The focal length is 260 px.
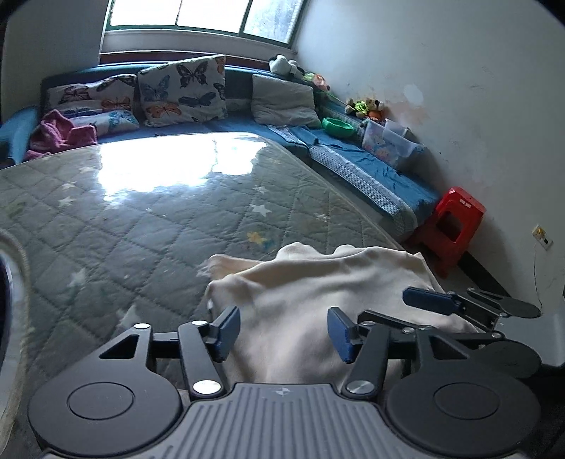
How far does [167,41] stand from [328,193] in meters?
2.317

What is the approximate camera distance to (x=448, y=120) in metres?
1.452

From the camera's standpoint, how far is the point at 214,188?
379 mm

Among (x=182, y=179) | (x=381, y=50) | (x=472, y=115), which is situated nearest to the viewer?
(x=182, y=179)

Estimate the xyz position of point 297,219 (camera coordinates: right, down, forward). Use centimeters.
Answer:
(2.1, -4.2, 37.6)

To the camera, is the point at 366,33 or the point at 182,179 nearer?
the point at 182,179

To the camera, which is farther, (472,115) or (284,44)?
(284,44)

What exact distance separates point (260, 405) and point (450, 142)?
2.066m

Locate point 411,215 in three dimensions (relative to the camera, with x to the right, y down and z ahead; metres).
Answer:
(0.709, -0.184, 1.311)

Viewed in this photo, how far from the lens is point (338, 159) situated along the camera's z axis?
1.538 metres

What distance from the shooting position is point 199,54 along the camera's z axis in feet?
5.341

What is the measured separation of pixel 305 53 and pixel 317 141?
1.458m

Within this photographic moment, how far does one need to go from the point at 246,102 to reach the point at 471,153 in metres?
1.712

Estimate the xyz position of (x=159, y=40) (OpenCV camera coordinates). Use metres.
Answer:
(-1.068, -1.806, 1.520)

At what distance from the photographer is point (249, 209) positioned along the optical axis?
0.361 m

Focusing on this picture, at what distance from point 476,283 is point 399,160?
111.8 cm

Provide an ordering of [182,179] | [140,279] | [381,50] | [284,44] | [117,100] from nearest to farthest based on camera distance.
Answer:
[140,279] < [182,179] < [117,100] < [381,50] < [284,44]

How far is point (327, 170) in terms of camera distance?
5.220ft

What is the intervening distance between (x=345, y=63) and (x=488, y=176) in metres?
1.601

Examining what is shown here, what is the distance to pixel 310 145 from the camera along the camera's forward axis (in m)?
1.632

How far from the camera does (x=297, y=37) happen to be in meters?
2.188

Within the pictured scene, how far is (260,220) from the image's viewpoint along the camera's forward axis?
349mm

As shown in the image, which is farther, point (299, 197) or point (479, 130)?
point (479, 130)
